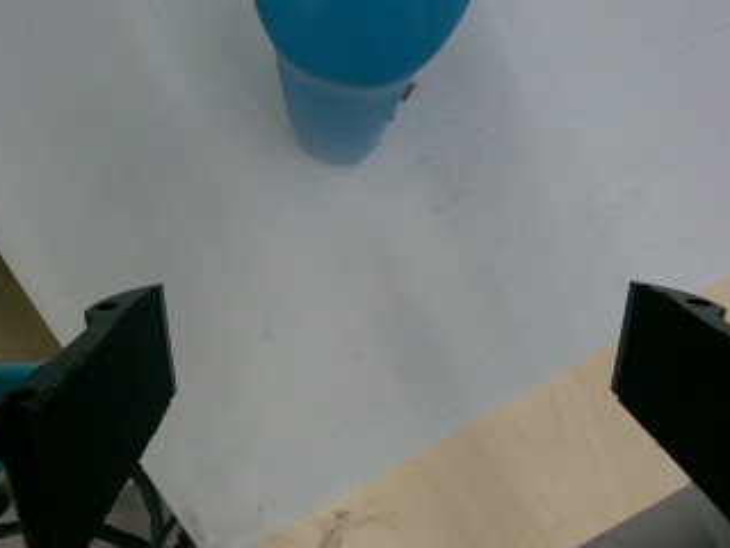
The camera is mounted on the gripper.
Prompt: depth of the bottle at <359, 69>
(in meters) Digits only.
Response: 0.111

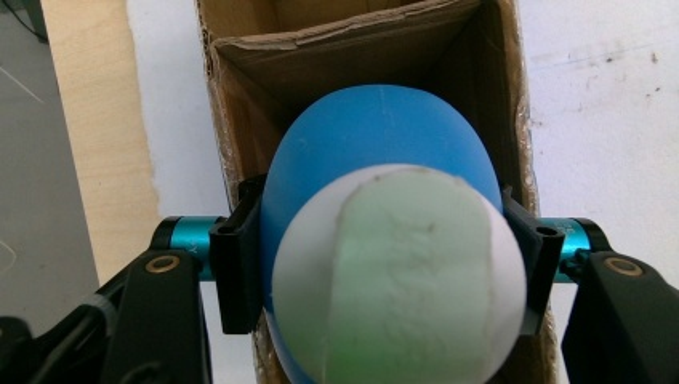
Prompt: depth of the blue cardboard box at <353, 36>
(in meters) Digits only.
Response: 0.119

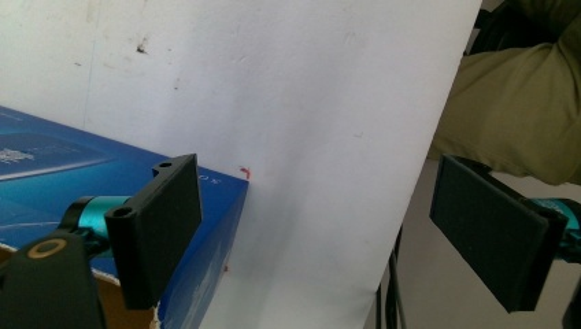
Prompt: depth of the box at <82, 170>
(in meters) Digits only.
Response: 0.191

